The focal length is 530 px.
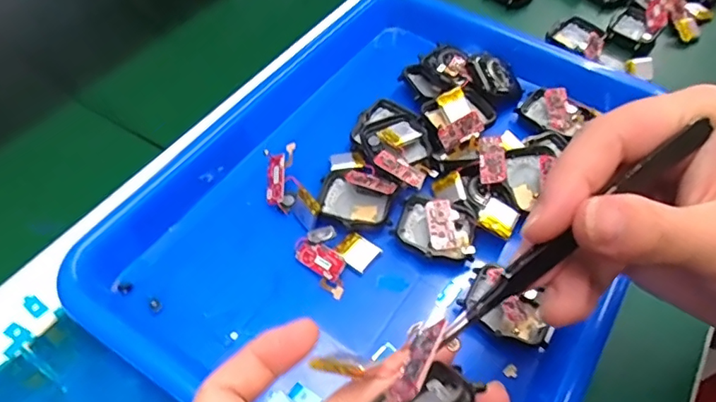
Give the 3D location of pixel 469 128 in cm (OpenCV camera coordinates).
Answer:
(7.1, -4.6, 33.7)

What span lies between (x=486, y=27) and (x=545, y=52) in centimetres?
4.8

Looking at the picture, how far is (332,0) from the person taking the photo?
4.125ft

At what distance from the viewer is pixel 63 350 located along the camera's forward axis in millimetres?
275

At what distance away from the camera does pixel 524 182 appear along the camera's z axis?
1.083 feet

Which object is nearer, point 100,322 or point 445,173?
point 100,322

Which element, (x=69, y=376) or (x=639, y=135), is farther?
(x=69, y=376)

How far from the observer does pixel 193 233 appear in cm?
31.5

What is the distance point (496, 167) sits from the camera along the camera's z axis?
1.037 feet

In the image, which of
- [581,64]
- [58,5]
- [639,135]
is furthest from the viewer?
[58,5]

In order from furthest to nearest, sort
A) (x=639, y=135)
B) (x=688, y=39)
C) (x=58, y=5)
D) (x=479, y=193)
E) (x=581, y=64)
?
(x=58, y=5)
(x=688, y=39)
(x=581, y=64)
(x=479, y=193)
(x=639, y=135)

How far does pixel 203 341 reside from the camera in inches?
10.63

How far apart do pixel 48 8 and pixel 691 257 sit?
2.240 m

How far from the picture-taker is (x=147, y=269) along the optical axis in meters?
0.297

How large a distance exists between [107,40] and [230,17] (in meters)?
1.156

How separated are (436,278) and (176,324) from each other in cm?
14.1

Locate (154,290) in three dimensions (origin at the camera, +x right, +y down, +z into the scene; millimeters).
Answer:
(-111, 49, 289)

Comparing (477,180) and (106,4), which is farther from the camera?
(106,4)

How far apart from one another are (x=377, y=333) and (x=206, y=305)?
93 millimetres

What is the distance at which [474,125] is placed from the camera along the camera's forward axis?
0.337 m

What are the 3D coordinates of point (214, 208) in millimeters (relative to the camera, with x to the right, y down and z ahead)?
(-88, 5, 325)

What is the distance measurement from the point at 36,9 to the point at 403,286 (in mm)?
2139

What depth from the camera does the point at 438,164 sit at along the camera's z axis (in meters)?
0.327
